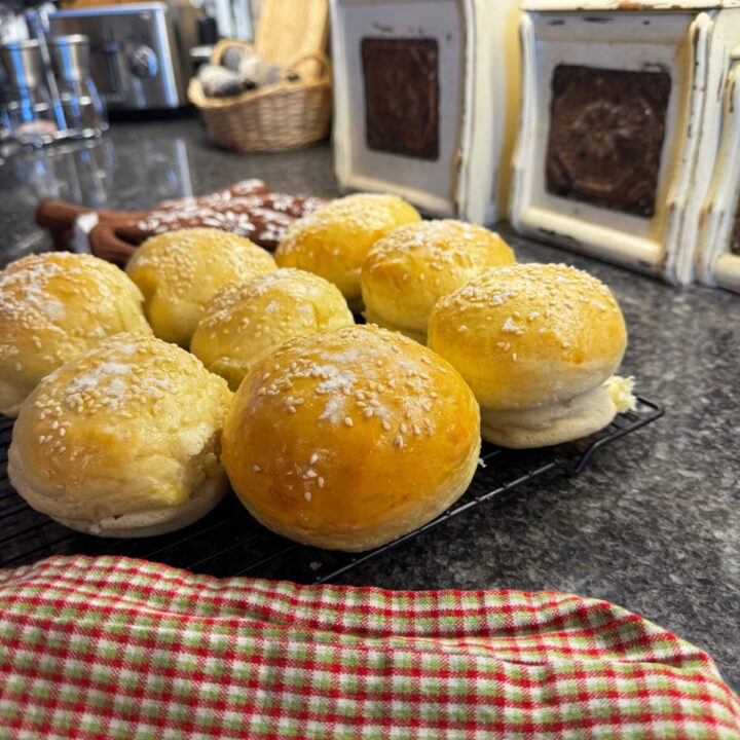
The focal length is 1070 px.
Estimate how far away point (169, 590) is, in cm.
44.3
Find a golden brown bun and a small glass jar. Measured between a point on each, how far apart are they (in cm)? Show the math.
Golden brown bun: pixel (352, 439), depth ≈ 44.8 cm
Small glass jar: pixel (77, 86), depth ≈ 93.5 cm
Difference in the image plane ≈ 37.1 cm
Depth difference = 93.5 − 44.8 = 48.7 cm
Distance = √(difference in the image plane² + depth difference²) = √(37.1² + 48.7²) = 61.2 cm
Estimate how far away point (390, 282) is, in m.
0.527
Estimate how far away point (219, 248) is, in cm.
55.2
